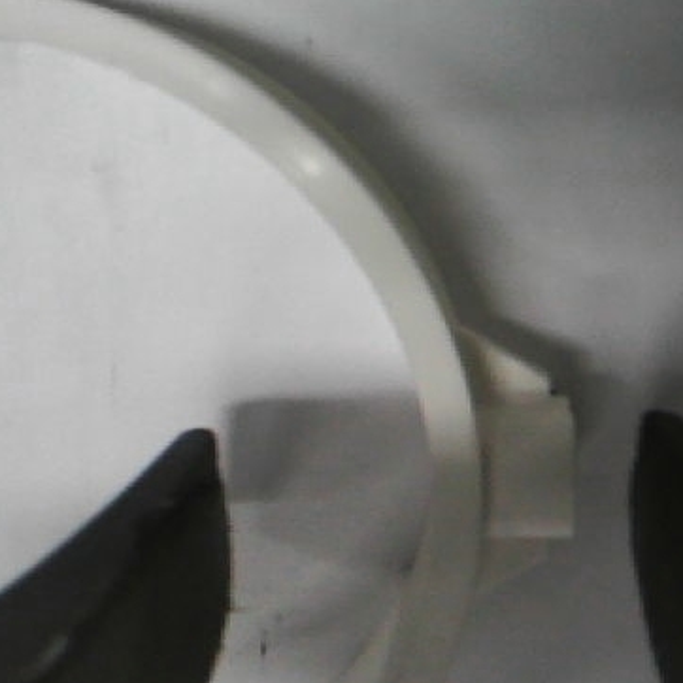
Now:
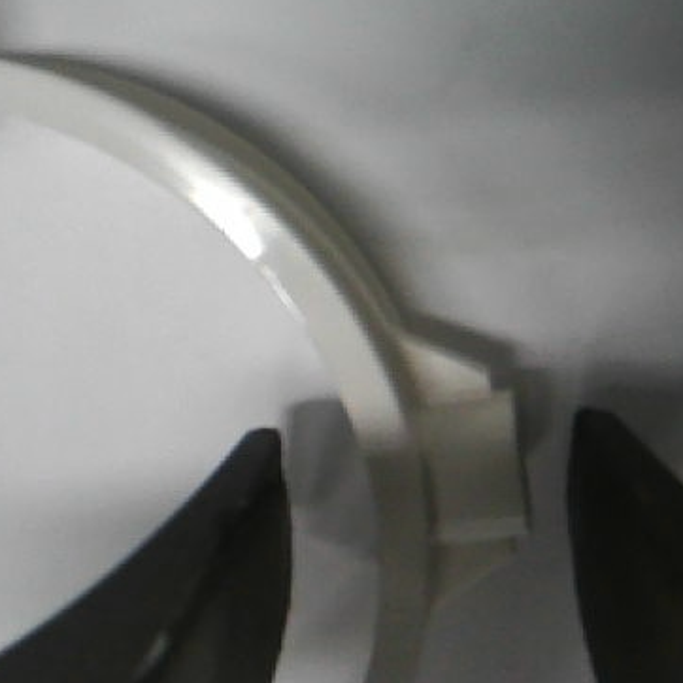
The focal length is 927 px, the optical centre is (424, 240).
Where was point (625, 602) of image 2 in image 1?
on the gripper
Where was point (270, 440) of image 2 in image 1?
on the gripper
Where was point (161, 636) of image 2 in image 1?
on the gripper
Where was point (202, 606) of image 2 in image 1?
on the gripper
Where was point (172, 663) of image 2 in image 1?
on the gripper
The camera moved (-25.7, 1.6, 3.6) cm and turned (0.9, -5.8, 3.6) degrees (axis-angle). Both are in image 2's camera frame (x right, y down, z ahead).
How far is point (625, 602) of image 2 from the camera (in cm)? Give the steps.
In image 1: it moves with the camera, so can't triangulate
Depth ≈ 9.2 cm
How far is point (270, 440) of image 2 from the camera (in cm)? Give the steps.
In image 1: it moves with the camera, so can't triangulate
Depth ≈ 10.9 cm
